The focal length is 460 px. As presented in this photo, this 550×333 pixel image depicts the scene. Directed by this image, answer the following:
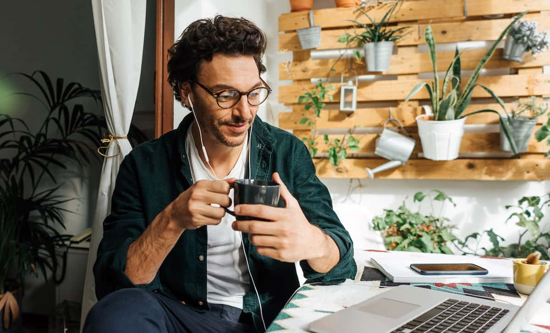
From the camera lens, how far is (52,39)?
113 inches

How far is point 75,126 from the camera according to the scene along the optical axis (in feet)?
8.45

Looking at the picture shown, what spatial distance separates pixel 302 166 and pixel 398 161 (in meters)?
1.21

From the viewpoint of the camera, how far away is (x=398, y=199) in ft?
8.97

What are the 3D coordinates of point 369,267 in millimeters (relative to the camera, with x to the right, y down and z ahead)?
(263, 282, 1268)

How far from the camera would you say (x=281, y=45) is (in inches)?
110

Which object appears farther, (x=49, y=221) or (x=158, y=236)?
(x=49, y=221)

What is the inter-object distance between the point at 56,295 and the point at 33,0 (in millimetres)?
1856

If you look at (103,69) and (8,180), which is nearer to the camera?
(103,69)

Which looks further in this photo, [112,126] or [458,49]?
[458,49]

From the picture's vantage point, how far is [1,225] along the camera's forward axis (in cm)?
230

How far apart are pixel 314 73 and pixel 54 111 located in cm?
171

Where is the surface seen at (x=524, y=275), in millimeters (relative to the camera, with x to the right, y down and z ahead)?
(575, 252, 1052)

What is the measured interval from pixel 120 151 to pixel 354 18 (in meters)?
1.54

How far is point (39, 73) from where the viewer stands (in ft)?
9.87

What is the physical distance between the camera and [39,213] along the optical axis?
9.47 ft

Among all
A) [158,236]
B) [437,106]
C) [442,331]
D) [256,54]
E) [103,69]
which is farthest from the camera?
[437,106]

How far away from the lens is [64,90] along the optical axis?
2605mm

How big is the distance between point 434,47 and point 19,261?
2419 mm

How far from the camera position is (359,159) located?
268 cm

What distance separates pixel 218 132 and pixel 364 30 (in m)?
1.60

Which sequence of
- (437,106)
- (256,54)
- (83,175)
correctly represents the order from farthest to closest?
1. (83,175)
2. (437,106)
3. (256,54)

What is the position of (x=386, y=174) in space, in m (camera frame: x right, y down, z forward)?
(0.64, 0.04, 2.62)
